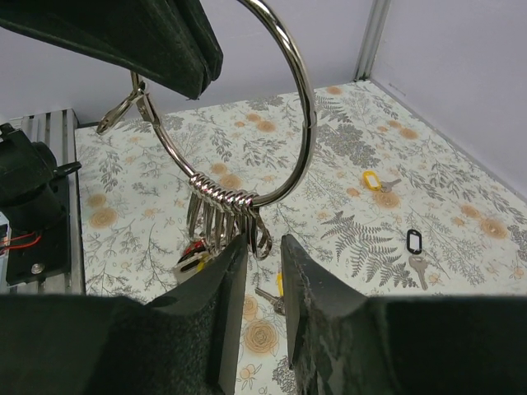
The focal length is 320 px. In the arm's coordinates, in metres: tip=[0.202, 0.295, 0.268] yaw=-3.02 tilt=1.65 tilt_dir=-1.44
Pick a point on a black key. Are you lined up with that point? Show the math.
Black key: at (413, 242)
Going straight down, the gripper lands at: (253, 394)
Gap right in the picture ~ 0.233 m
Gap up in the picture ~ 0.203 m
Picture right, in the arm's axes = (cos(yaw), sin(yaw)) = (cos(-3.02), sin(-3.02)) = (-0.993, -0.121)
Picture up, in the arm's axes = (-sin(yaw), cos(yaw)) = (0.121, -0.993)
Move = gap right * picture right + gap up * picture up = 0.233 * (-0.993, -0.121) + 0.203 * (0.121, -0.993) = (-0.207, -0.230) m
Target = tip + move = (0.202, 0.295) + (-0.207, -0.230) = (-0.005, 0.065) m
Length of the move = sqrt((-0.207)**2 + (-0.230)**2) = 0.309 m
Lined up (within 0.02 m)? 0.309 >= 0.02, so no
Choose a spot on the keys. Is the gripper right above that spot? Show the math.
Keys: at (419, 264)
Going straight down, the gripper lands at: (253, 394)
Gap right in the picture ~ 0.231 m
Gap up in the picture ~ 0.166 m
Picture right, in the arm's axes = (cos(yaw), sin(yaw)) = (cos(-3.02), sin(-3.02)) = (-0.993, -0.121)
Picture up, in the arm's axes = (-sin(yaw), cos(yaw)) = (0.121, -0.993)
Move = gap right * picture right + gap up * picture up = 0.231 * (-0.993, -0.121) + 0.166 * (0.121, -0.993) = (-0.209, -0.193) m
Target = tip + move = (0.202, 0.295) + (-0.209, -0.193) = (-0.007, 0.102) m
Length of the move = sqrt((-0.209)**2 + (-0.193)**2) = 0.284 m
Lined up (within 0.02 m)? 0.284 >= 0.02, so no
